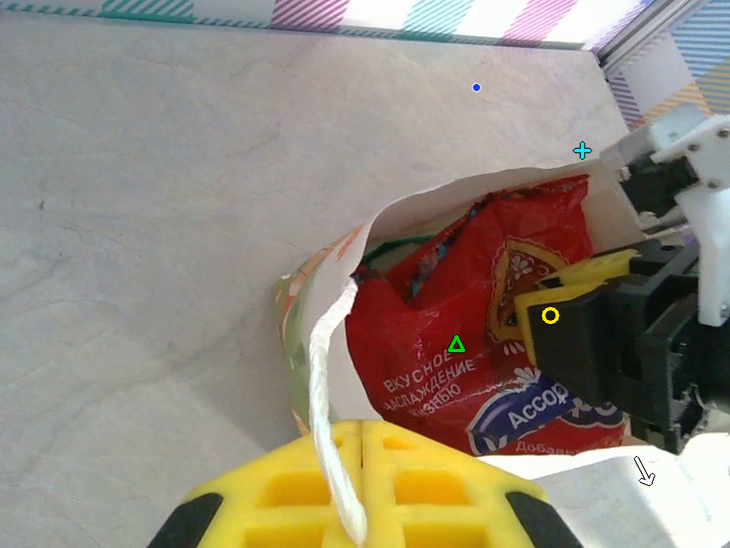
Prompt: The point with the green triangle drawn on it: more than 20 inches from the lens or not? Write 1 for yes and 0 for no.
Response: 0

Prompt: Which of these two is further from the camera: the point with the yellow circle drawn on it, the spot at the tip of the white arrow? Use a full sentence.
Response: The farther one is the spot at the tip of the white arrow.

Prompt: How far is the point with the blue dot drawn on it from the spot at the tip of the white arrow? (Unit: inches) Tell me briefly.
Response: The distance is about 21.0 inches.

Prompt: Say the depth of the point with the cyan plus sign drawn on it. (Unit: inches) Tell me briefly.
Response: It's roughly 25.7 inches from the lens.

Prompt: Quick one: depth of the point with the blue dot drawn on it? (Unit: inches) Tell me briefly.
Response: I'd say 24.0 inches.

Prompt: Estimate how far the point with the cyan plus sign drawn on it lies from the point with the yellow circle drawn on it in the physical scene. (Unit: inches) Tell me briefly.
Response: About 21.3 inches, straight-line.

